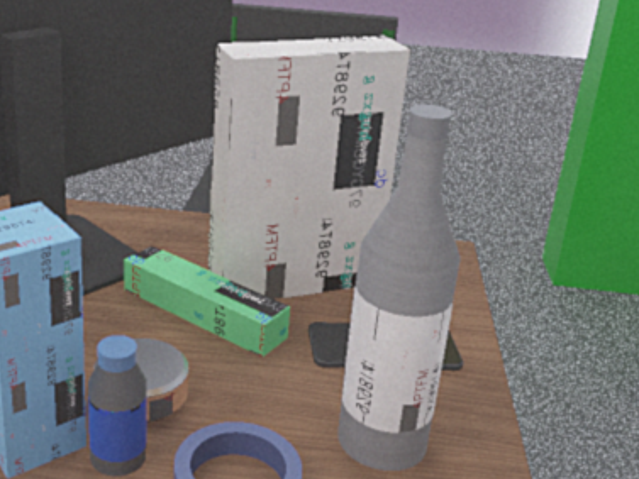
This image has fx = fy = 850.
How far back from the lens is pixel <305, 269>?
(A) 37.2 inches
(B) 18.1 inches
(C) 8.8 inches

(A)

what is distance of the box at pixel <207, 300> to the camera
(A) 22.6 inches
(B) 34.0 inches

(B)

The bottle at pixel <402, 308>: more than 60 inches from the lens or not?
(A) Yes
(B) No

(B)

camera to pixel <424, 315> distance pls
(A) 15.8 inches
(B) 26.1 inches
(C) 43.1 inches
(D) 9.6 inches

(B)

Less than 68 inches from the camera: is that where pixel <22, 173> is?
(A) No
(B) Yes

(B)

